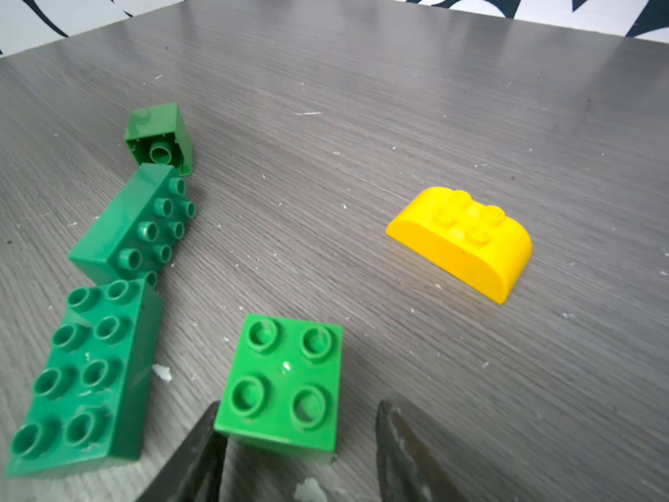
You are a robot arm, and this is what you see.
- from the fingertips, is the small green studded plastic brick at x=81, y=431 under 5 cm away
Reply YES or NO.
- NO
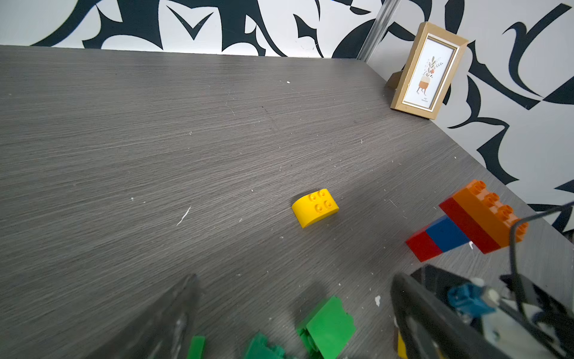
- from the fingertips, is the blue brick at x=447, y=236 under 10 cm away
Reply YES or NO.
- NO
